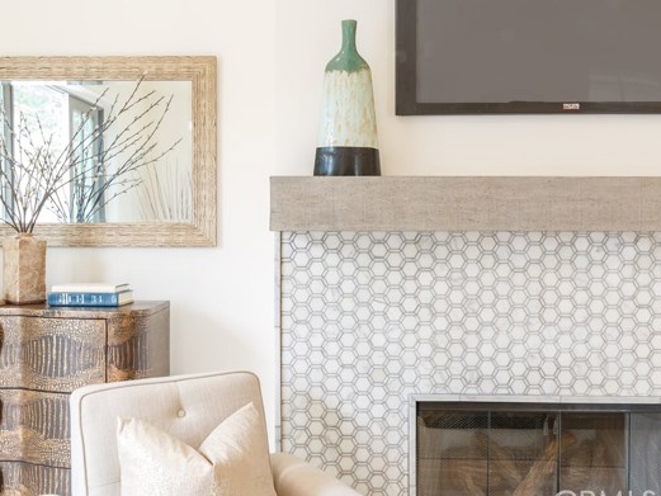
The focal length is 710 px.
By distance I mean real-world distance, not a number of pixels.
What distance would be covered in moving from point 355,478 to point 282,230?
34.3 inches

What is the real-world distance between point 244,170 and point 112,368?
2.70 ft

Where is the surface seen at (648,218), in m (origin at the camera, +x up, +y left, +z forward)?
(0.09, -0.97, 2.17)

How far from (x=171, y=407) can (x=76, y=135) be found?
46.6 inches

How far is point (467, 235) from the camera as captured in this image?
2.35m

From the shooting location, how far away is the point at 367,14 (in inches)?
95.0

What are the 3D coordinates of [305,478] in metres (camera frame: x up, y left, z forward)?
(-0.61, 0.07, 1.85)

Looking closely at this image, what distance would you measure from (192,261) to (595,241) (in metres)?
1.38

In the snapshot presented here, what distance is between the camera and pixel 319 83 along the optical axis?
2415 mm

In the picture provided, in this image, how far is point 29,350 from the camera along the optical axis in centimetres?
214

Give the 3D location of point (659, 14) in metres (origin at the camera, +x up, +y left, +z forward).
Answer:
(0.77, -1.08, 2.36)

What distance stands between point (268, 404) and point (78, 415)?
2.83ft

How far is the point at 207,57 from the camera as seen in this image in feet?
8.09

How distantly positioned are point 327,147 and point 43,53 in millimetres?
1108

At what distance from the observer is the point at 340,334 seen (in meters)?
2.34

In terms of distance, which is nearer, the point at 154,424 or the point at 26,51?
the point at 154,424

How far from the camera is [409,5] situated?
93.1 inches

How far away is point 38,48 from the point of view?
250 cm

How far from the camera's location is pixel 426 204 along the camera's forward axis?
2.18 m

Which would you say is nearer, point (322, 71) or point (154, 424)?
point (154, 424)

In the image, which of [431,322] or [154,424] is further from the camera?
[431,322]
